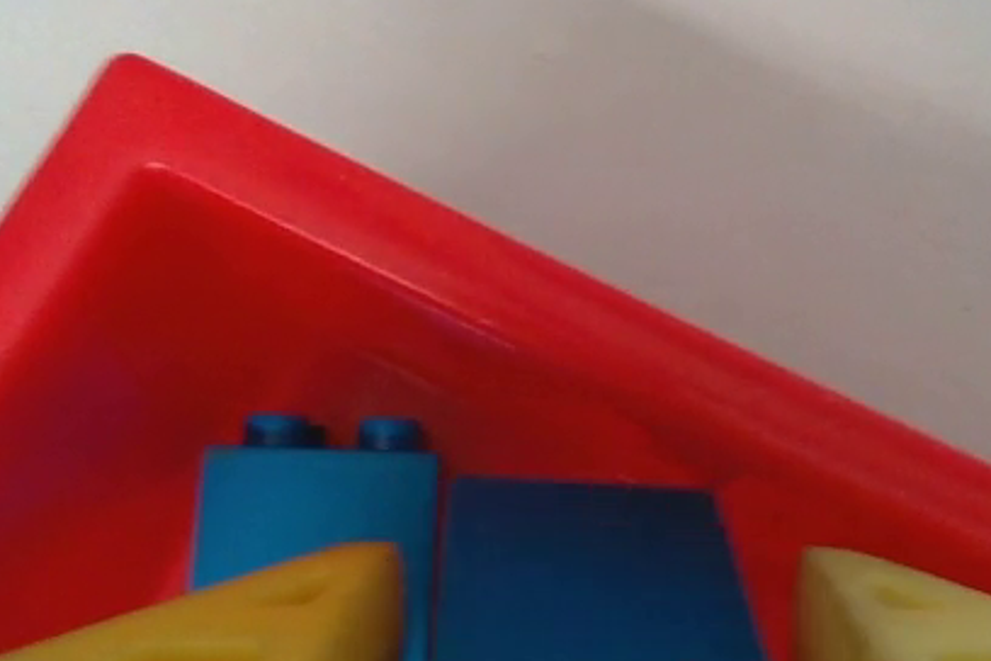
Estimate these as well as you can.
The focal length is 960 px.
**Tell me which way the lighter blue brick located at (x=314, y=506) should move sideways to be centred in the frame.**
right

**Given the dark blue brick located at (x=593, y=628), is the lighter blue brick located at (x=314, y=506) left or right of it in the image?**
left

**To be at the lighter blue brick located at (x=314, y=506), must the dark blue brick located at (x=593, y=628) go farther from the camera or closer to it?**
farther

